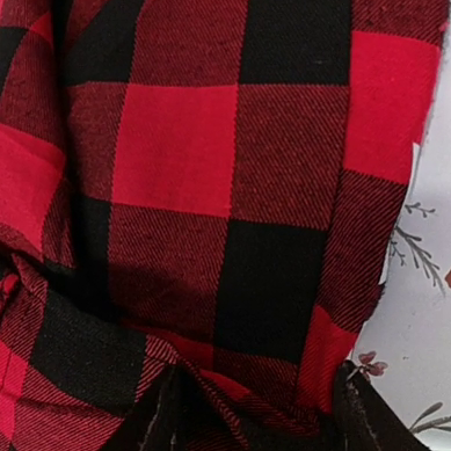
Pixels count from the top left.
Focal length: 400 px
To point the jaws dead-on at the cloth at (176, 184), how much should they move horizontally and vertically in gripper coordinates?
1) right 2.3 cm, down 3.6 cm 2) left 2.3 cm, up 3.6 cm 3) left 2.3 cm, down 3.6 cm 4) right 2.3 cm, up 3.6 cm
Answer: 2) left 2.3 cm, up 3.6 cm
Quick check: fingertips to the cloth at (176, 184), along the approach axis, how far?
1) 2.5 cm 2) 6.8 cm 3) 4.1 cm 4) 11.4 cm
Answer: 3) 4.1 cm
